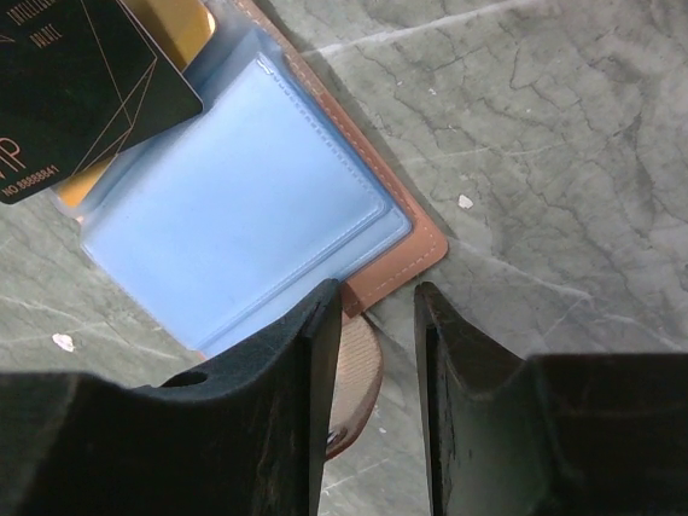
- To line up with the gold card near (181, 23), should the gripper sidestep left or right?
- left
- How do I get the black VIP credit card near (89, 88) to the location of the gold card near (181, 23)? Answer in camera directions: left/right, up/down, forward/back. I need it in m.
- right by 0.024 m, up by 0.018 m, forward by 0.001 m
